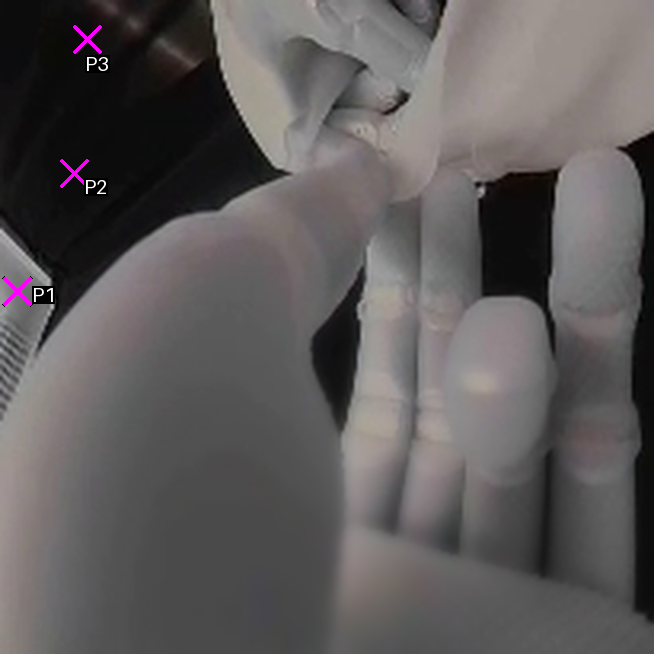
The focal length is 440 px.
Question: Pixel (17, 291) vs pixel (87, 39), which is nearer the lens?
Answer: pixel (87, 39)

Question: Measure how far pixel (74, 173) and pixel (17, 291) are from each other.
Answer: 41 centimetres

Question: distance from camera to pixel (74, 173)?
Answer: 127 centimetres

